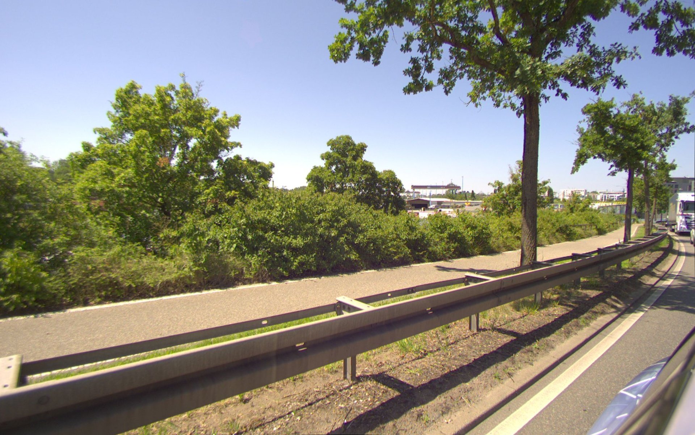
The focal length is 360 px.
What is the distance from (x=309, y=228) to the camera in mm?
7198

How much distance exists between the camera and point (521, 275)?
267 inches

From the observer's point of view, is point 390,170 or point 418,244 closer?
point 418,244

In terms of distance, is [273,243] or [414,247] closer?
[273,243]

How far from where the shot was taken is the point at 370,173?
15.3 metres

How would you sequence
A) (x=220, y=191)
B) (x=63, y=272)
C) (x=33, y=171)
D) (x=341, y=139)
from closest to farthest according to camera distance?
1. (x=63, y=272)
2. (x=33, y=171)
3. (x=220, y=191)
4. (x=341, y=139)

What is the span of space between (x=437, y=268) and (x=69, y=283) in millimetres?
6867

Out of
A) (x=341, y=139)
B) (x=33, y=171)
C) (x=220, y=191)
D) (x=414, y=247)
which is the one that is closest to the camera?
(x=33, y=171)

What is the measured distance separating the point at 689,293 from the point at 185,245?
9.39 m

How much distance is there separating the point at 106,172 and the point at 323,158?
11.0 metres

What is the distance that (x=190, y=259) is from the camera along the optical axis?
18.8ft

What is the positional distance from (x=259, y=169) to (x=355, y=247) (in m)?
3.75

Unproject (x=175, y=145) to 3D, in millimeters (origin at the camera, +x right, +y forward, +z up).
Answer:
(-3844, 8241, 1490)

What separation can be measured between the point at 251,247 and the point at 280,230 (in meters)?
0.75

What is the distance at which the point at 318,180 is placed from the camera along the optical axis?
15406mm

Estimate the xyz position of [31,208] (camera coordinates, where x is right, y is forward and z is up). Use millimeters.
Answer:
(-4732, 5461, 63)

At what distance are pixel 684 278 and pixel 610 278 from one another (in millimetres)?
2839

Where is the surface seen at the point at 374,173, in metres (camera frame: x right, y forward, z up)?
(1.36, 15.46, 1.64)

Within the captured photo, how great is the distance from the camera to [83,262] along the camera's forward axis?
4985 mm

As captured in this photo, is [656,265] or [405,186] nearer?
[656,265]

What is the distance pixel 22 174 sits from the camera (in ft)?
16.8

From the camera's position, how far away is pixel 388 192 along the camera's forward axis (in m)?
18.6

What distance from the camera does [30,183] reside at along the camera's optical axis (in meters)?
5.25
